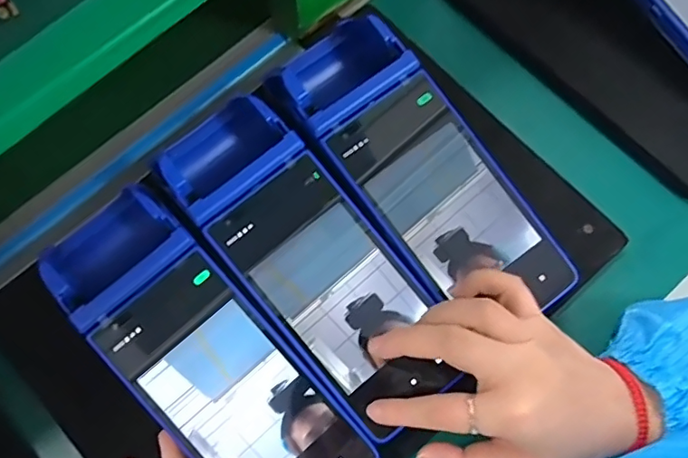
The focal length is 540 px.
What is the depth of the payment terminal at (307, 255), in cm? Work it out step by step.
Endpoints: (200, 124), (424, 394)
Actual span ≈ 20.9 cm
Span in the image = √((424 - 200)² + (394 - 124)²) = 351 px
Depth = focal length · actual span / span in the image = 540 · 20.9 / 351 = 32.2 cm
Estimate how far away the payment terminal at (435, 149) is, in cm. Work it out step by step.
Endpoints: (314, 44), (545, 306)
Actual span ≈ 21.7 cm
Span in the image = √((545 - 314)² + (306 - 44)²) = 349 px
Depth = focal length · actual span / span in the image = 540 · 21.7 / 349 = 33.6 cm
